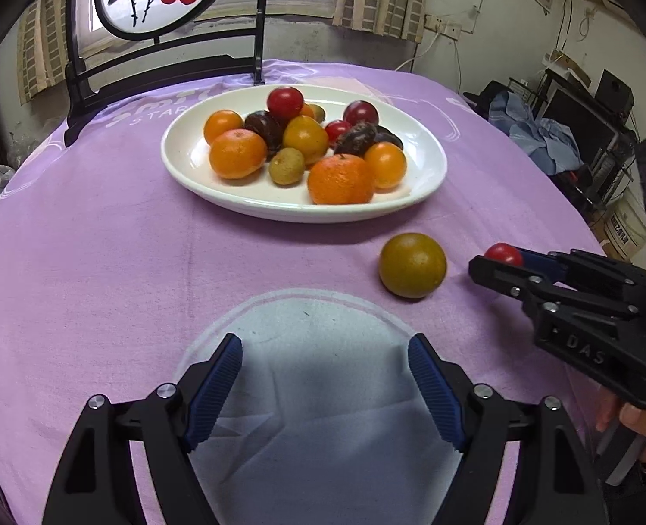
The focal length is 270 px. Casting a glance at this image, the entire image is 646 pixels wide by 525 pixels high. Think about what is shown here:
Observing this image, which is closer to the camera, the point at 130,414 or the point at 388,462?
the point at 130,414

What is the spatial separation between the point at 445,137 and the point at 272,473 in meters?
0.38

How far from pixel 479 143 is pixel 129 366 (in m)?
0.46

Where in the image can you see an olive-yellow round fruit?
[412, 265]

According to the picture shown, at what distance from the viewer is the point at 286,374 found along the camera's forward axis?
0.12m

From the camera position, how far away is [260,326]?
131 mm

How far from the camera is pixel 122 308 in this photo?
0.12 metres

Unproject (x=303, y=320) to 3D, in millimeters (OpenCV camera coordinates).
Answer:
(-10, 30, 136)

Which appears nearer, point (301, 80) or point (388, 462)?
point (388, 462)

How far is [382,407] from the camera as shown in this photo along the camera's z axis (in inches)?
4.43

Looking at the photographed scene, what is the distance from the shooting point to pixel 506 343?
13.8 centimetres

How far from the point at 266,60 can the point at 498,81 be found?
4.094ft

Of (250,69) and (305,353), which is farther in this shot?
(250,69)

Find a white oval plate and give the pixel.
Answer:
[427, 176]

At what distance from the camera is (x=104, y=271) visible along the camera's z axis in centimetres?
13.5

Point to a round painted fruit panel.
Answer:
(155, 7)

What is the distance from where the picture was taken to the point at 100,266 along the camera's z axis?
0.446 feet

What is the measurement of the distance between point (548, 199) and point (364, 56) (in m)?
0.95

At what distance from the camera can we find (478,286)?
164 millimetres

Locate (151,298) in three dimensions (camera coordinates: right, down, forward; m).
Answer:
(-0.100, 0.020, 0.130)
